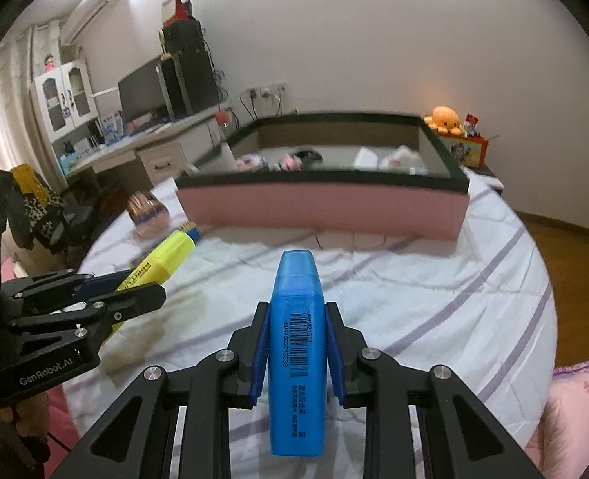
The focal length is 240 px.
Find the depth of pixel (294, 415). 0.078 m
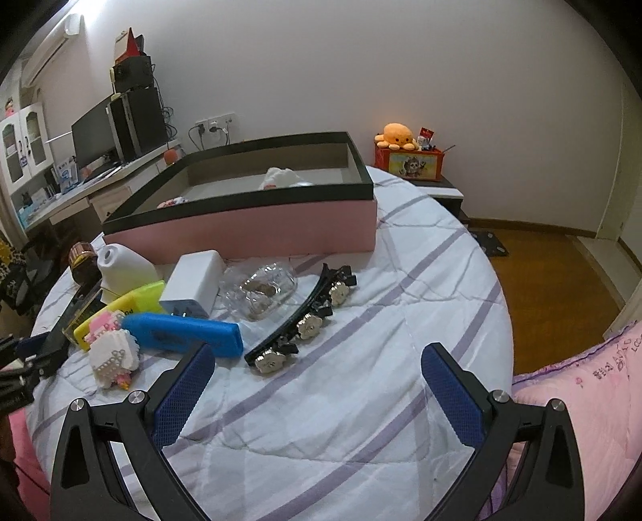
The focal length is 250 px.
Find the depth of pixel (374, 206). 0.171 m
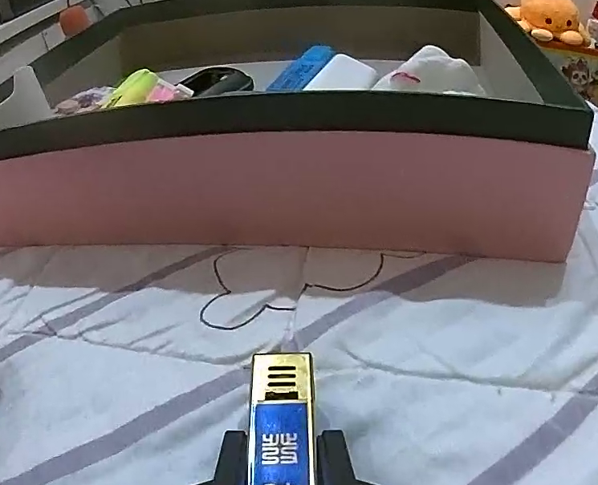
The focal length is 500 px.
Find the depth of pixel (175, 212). 0.178 m
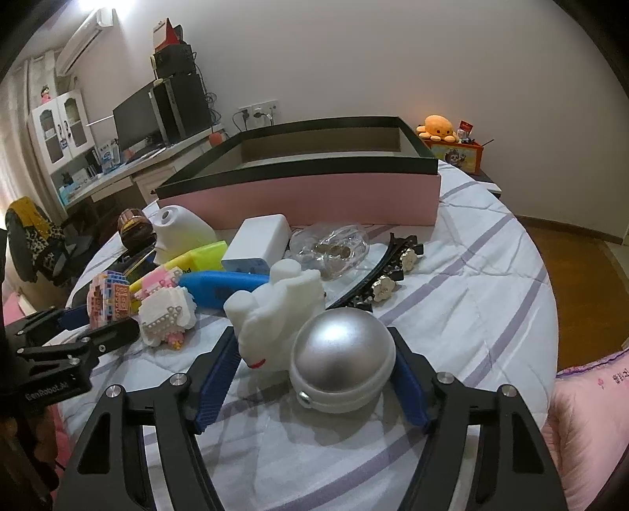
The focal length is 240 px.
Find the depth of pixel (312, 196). 0.188 m
